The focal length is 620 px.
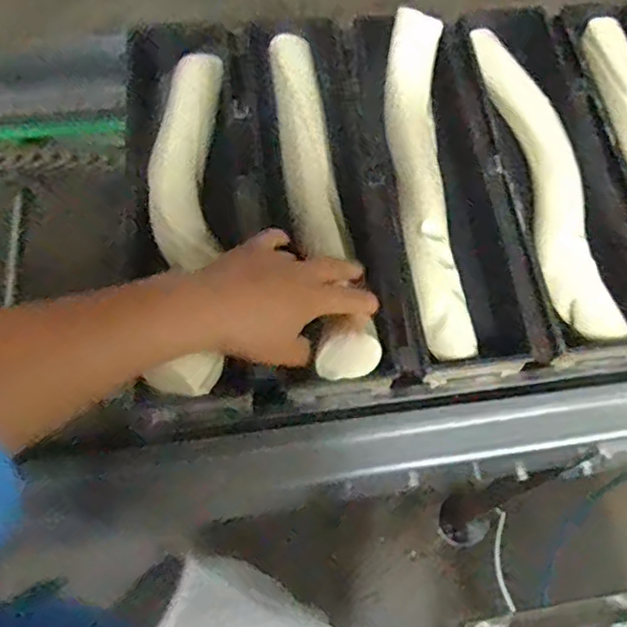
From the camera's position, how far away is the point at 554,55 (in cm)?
60.6

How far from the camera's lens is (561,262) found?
0.532m

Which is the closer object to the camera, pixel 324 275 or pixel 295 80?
pixel 324 275

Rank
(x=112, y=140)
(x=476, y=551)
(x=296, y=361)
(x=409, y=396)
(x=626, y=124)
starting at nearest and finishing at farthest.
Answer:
(x=296, y=361) < (x=409, y=396) < (x=626, y=124) < (x=112, y=140) < (x=476, y=551)

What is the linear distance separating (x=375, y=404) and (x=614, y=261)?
0.246 metres

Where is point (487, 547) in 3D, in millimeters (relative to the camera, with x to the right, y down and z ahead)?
(351, 473, 1225)

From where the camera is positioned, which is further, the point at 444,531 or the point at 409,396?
the point at 444,531

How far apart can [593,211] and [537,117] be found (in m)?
0.115

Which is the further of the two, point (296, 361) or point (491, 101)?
point (491, 101)

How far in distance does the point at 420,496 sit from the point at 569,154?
0.873m

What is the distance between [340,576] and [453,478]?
299 millimetres

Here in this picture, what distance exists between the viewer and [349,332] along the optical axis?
0.464m

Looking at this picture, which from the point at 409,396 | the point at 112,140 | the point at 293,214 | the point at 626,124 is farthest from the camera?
the point at 112,140

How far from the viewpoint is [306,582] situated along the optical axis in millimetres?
1242

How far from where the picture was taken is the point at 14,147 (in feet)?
2.428

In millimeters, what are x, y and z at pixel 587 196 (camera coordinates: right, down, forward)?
(253, -108, 549)

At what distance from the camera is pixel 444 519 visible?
1.271 meters

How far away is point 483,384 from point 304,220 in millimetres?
208

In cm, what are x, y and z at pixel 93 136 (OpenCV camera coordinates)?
(-25.5, -20.7, 75.1)

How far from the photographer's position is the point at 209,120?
59.5 centimetres

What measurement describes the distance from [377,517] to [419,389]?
33.31 inches

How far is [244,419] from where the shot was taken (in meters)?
0.484

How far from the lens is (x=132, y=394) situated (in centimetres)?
45.4
